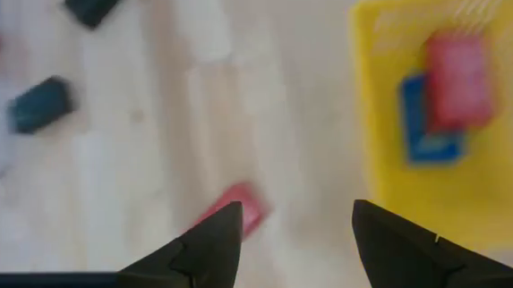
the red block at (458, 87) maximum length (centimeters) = 6.2
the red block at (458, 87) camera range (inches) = 7.0
